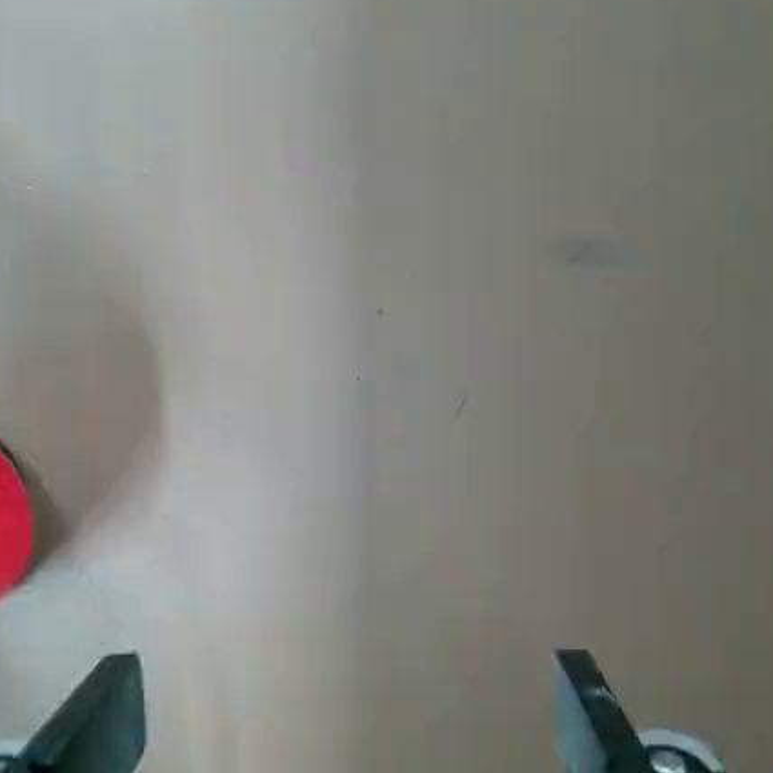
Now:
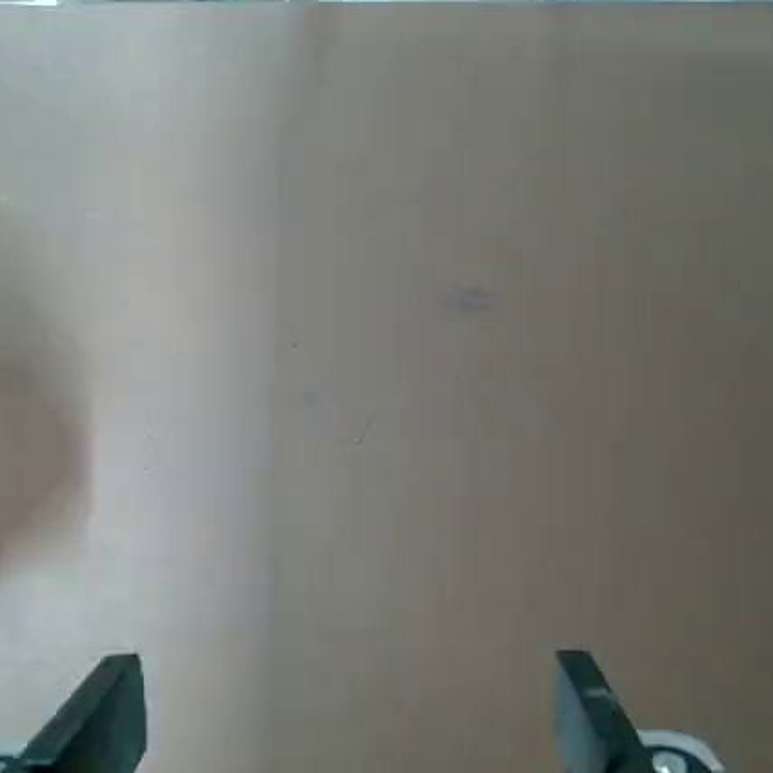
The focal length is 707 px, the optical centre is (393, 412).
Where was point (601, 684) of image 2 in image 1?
on the gripper
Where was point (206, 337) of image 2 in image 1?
[283, 305]
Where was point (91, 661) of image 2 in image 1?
[180, 639]
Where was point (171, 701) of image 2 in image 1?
[263, 678]
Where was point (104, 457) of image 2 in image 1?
[179, 436]
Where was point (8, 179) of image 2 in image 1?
[51, 127]
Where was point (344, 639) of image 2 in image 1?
[440, 621]
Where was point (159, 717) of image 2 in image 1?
[251, 693]
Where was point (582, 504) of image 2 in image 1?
[701, 485]
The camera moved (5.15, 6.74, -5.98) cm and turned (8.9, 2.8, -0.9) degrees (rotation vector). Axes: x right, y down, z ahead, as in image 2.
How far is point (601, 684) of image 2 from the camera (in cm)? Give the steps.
In image 1: it moves with the camera, so can't triangulate
Estimated depth ≈ 12.2 cm
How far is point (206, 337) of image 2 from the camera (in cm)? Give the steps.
In image 1: (283, 305)
Lens distortion: small
With the camera's turn undone = (283, 305) rotated by (-8.9, -2.8, 0.9) degrees = (250, 413)
Disparity in y = 413 - 337 = 76 px
Pixels from centre = 413 - 412 = 1 px
Depth = (focal length × move down - pixels from centre × move ahead) / disparity = (707 × 6.74 - 1 × (-5.98)) / 76 = (4765.18 - (-5.98)) / 76 = 4771.16 / 76 = 62.8 cm
